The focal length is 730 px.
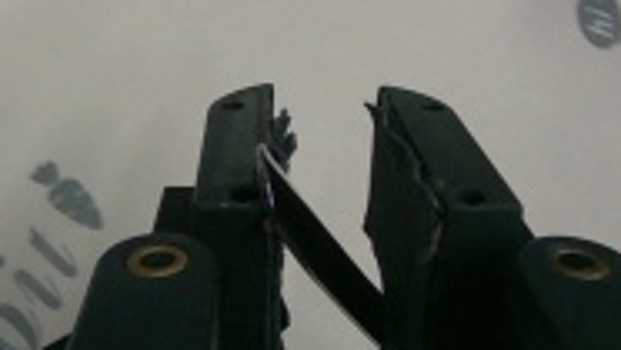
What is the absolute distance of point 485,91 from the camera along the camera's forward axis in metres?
0.224

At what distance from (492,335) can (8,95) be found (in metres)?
0.131

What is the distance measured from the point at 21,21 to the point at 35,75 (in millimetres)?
16

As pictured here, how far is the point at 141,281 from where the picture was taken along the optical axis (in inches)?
2.72

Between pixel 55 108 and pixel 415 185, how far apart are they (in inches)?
4.47

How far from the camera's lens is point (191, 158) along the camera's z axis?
0.179 metres

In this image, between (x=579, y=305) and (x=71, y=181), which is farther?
(x=71, y=181)

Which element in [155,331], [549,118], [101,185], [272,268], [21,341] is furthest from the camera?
[549,118]

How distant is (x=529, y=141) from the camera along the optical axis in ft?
0.726

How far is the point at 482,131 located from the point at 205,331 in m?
0.167

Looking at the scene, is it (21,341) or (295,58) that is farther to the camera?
(295,58)

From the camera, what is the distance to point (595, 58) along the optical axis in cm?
24.7

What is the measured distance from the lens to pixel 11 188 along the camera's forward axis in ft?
0.523

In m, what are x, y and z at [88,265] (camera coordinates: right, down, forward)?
(-0.049, 0.020, 0.159)

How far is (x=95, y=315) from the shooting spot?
6.4 centimetres

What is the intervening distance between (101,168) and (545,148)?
131 millimetres

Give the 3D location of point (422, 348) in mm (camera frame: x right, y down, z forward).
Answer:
(12, 19, 84)

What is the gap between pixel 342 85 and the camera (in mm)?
206

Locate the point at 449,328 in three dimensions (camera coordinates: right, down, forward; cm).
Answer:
(1.5, 1.7, 8.3)

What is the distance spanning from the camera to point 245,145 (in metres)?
0.093

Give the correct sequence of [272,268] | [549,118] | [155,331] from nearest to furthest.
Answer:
[155,331], [272,268], [549,118]

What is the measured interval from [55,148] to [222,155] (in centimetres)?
9.1

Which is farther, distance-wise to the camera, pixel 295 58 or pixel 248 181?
pixel 295 58
